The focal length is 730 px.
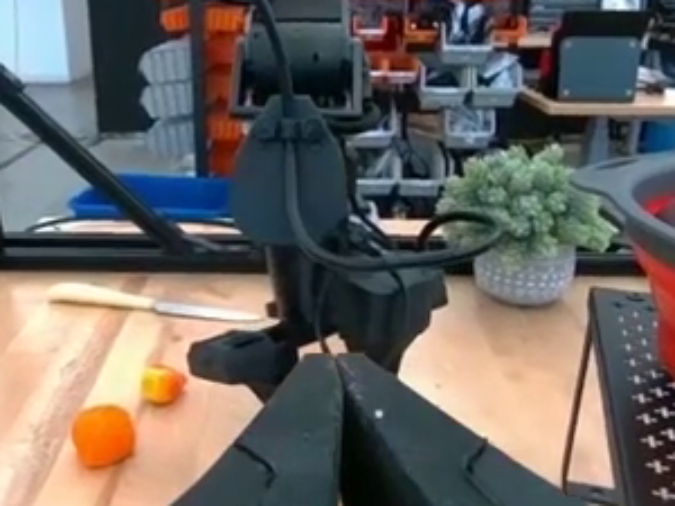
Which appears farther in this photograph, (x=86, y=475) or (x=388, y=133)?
(x=388, y=133)

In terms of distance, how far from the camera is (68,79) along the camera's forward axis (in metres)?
4.98

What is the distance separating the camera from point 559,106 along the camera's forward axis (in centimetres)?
225.0

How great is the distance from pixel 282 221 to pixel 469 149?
6.886 feet

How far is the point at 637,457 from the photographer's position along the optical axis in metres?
0.28

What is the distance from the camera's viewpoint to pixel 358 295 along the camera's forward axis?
0.42m

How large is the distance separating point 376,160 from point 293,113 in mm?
2048

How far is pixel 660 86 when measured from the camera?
8.054 ft

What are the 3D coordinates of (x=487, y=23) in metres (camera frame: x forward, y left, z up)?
(2.274, -0.448, 0.699)

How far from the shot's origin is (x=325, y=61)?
1.408 ft

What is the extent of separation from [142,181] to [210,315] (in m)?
2.07

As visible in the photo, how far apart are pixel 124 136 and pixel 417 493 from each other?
471.4cm

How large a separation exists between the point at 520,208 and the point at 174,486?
1.268 feet

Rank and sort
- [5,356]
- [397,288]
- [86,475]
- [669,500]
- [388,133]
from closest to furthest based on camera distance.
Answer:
[669,500] < [397,288] < [86,475] < [5,356] < [388,133]

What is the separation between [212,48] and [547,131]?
1.19 metres

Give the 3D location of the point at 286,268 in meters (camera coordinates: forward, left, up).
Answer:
(0.432, 0.031, -0.009)

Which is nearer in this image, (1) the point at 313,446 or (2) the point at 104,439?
(1) the point at 313,446

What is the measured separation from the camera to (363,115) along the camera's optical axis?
0.43 metres

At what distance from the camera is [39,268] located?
772mm

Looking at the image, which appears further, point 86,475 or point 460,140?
point 460,140

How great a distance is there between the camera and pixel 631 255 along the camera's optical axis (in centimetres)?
80.8

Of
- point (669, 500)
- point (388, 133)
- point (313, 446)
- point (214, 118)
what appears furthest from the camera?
point (214, 118)

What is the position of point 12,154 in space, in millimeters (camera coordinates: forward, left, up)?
(4195, 1961, 598)
